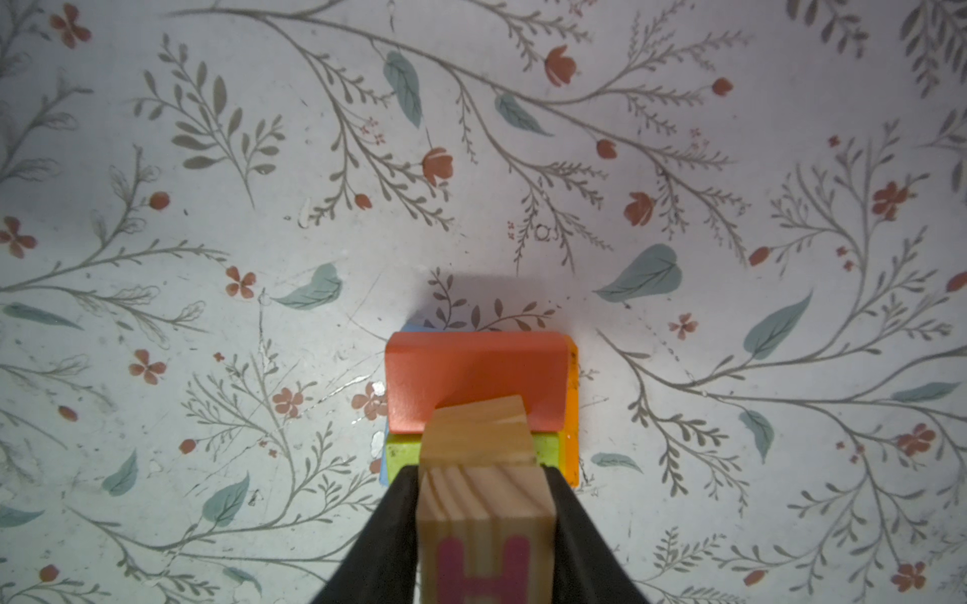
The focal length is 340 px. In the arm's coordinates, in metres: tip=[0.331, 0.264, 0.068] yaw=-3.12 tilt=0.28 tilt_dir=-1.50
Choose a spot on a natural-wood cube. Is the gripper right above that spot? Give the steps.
Natural-wood cube: at (485, 510)
Spot straight below the gripper: (476, 486)
Gap right in the image ≈ 0.002 m
Gap up in the image ≈ 0.014 m (as if seen from straight overhead; perspective puts the point's pixel below the landing spot)
Image right, in the arm's axes = (cos(yaw), sin(yaw)) = (cos(-3.12), sin(-3.12)) = (-1.000, -0.022)
Image up, in the arm's axes = (-sin(yaw), cos(yaw)) = (0.022, -1.000)
Move = gap right × image right + gap up × image up = 0.002 × (-1.000, -0.022) + 0.014 × (0.022, -1.000) = (-0.002, -0.014) m
Goal = tip + move = (0.331, 0.264) + (-0.002, -0.014) = (0.329, 0.250) m
Distance to move = √((-0.002)² + (-0.014)²) = 0.014 m
Lined up (within 0.02 m)? 0.014 < 0.02, so yes
